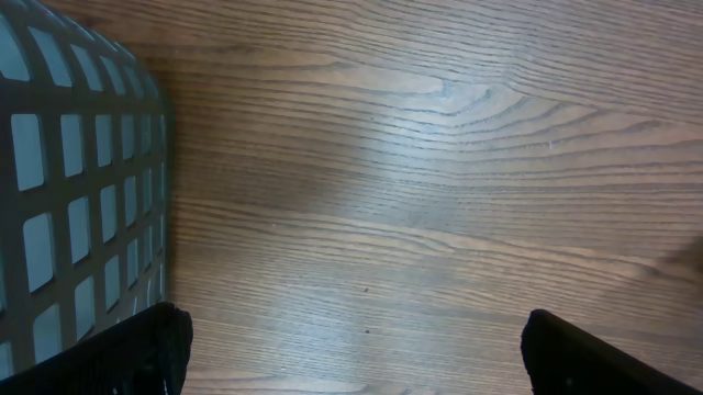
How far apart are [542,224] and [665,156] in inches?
4.53

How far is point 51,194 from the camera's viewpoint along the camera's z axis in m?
0.129

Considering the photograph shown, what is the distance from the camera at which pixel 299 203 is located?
294mm

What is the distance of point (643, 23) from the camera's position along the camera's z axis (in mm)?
270

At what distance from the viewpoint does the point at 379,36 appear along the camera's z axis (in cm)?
26.5

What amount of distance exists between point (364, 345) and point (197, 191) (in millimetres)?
201

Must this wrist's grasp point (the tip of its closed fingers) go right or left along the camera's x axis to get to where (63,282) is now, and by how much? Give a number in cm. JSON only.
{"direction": "left", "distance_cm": 11.2}

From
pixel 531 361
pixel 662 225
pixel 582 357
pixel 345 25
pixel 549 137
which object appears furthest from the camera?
pixel 662 225

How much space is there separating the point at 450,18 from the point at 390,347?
28.4cm

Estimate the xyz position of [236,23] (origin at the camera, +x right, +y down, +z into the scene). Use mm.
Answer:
(-85, -128, 259)

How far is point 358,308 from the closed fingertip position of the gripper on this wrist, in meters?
0.234

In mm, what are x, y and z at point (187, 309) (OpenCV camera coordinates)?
(-147, 99, 314)

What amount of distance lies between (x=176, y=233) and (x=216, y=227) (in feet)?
0.113

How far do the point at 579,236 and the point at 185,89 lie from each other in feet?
1.144

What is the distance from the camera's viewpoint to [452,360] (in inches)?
13.29

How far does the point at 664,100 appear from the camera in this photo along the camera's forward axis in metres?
0.285

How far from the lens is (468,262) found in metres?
0.313

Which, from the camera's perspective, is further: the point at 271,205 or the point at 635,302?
the point at 635,302

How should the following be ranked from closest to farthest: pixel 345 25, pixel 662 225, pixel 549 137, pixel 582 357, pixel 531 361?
pixel 582 357
pixel 531 361
pixel 345 25
pixel 549 137
pixel 662 225

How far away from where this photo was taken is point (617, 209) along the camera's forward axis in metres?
0.306

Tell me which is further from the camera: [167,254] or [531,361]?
[167,254]

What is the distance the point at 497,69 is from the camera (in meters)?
0.274

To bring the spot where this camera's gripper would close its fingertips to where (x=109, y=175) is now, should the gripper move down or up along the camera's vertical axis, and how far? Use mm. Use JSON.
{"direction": "up", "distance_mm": 45}

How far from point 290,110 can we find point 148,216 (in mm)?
125

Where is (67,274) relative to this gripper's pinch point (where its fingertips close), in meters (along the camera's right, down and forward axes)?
(-0.113, -0.003, 0.046)

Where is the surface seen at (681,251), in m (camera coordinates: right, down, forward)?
(0.297, 0.048, 0.319)

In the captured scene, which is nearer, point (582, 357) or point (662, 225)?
point (582, 357)
